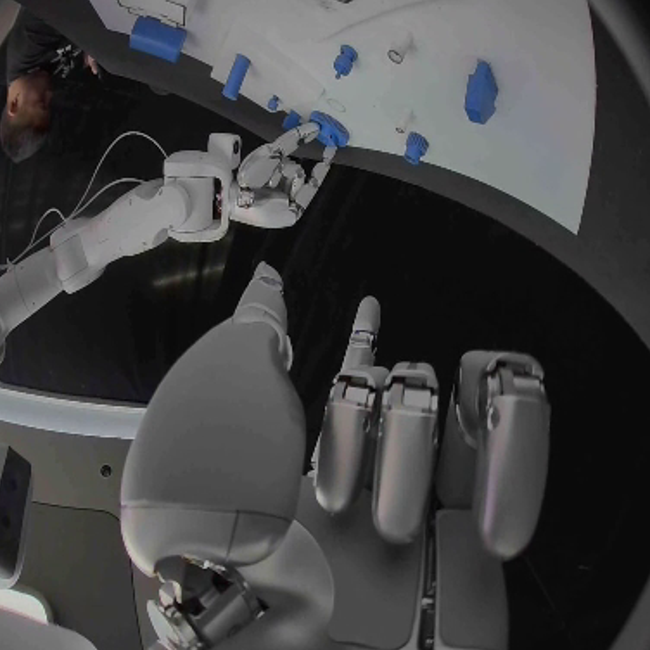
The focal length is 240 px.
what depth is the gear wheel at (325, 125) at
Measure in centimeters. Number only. 28.0
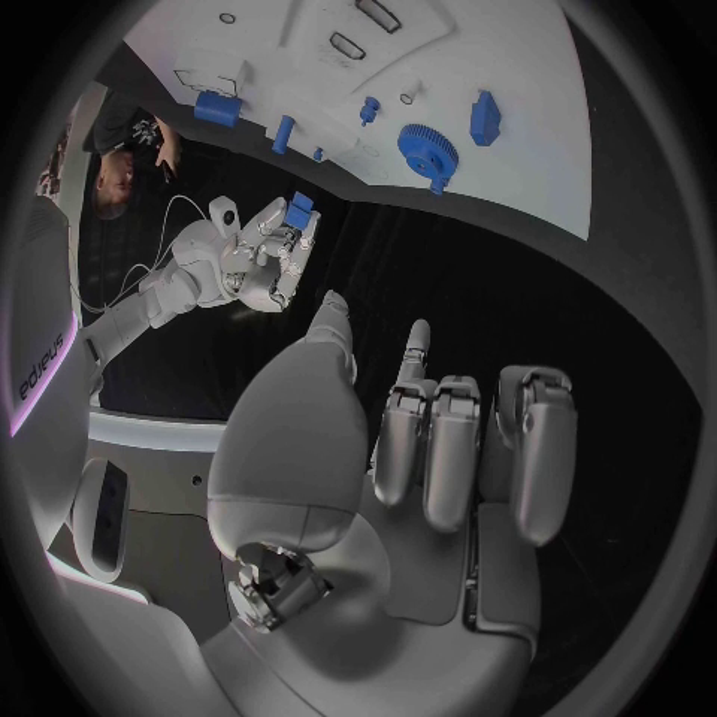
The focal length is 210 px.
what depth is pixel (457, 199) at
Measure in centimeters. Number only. 24.3
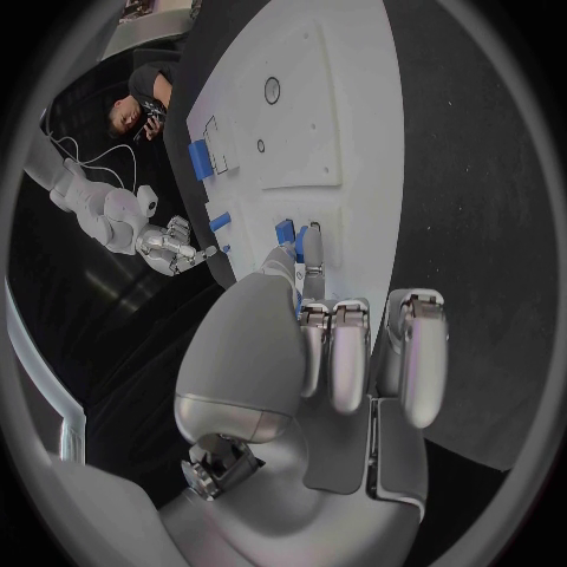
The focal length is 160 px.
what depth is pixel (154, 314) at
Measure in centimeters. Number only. 102.2
